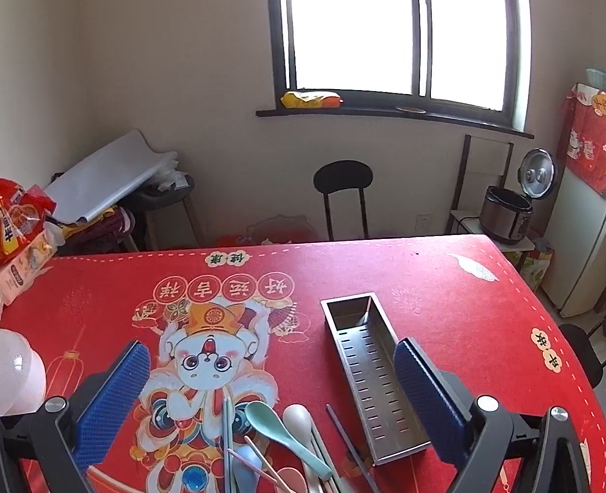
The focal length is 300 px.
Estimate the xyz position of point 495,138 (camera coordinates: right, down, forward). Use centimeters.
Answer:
(106.3, -58.5, 132.4)

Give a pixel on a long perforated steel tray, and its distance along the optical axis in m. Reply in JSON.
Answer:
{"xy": [374, 369], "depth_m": 0.435}

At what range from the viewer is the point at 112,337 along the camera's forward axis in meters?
0.46

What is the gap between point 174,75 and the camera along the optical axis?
104.1cm

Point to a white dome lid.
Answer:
(0, 374)

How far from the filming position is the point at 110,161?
0.97 meters

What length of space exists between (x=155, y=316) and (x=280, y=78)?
42.74 inches

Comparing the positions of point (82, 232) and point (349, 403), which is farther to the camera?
point (82, 232)

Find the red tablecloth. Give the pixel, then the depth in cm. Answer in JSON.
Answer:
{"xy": [457, 300], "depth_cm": 55.4}

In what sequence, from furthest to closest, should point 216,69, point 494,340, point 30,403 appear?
point 216,69
point 494,340
point 30,403

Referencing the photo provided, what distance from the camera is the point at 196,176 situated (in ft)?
4.22

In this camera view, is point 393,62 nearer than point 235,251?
No

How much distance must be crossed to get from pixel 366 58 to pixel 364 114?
1.028 ft

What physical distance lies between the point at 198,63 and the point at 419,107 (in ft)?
3.49

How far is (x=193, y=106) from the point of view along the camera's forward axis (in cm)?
113.0

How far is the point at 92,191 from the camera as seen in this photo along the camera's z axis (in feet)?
2.77

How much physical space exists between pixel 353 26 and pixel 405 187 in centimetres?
83.0

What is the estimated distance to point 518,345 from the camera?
1.468ft

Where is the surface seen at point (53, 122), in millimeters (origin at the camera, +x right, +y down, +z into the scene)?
(-932, -494, 782)

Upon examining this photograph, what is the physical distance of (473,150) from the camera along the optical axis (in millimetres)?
1358
